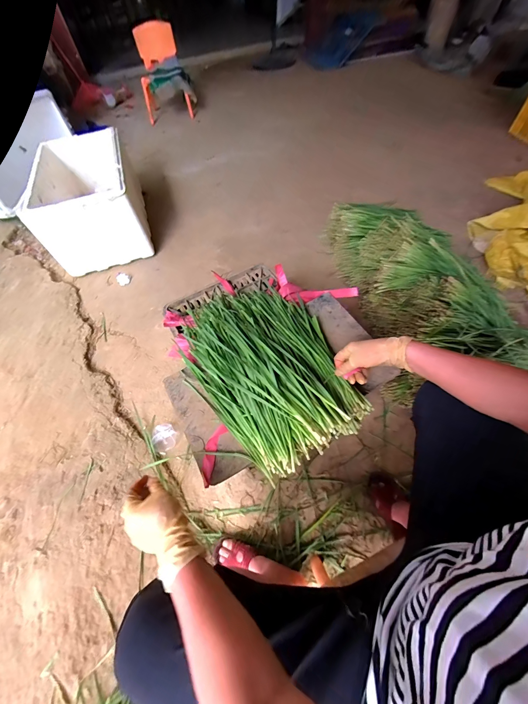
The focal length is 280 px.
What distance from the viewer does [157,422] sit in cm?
84.9

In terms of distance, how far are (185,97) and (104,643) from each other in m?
2.819

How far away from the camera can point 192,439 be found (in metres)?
0.544

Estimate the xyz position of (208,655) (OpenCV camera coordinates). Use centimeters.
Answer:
(-5.4, 29.7, 26.9)

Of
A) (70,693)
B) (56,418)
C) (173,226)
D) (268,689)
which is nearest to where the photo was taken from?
(268,689)

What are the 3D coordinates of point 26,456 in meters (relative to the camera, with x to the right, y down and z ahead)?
(-0.663, 0.292, 0.769)

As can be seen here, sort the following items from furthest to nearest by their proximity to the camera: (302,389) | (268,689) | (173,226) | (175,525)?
(173,226)
(302,389)
(175,525)
(268,689)

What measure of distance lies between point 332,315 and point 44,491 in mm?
865

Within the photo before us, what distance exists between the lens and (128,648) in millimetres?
330

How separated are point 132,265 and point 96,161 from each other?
65.7 centimetres

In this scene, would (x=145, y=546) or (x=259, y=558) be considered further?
(x=259, y=558)

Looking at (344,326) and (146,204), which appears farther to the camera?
(146,204)

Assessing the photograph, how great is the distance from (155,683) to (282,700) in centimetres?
18.0

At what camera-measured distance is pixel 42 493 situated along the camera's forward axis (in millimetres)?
712

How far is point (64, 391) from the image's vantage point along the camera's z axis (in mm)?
884

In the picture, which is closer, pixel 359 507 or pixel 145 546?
pixel 145 546

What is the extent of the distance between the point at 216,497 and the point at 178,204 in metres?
1.425

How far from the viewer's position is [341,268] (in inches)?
35.92

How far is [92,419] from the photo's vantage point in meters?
0.839

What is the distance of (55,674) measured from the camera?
537 millimetres

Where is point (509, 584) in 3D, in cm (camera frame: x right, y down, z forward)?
(16.3, 15.5, 18.3)

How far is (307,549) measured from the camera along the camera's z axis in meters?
0.667

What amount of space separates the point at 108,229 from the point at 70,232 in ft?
0.447
